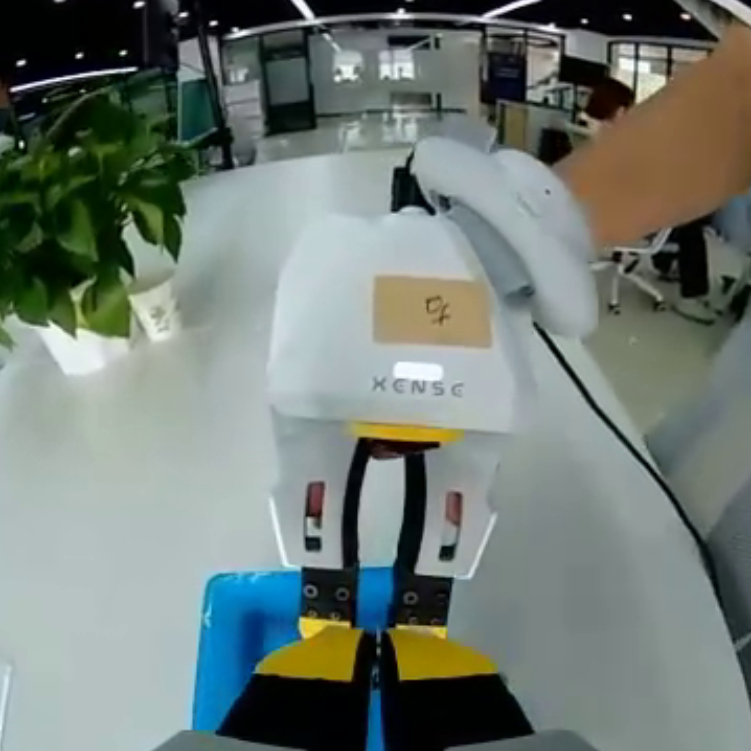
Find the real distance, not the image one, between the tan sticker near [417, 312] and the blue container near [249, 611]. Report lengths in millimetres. 250 mm
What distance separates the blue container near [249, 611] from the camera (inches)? 10.8 in
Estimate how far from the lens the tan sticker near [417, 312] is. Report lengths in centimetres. 9.3 cm
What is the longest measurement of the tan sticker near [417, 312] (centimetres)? 2.5 cm
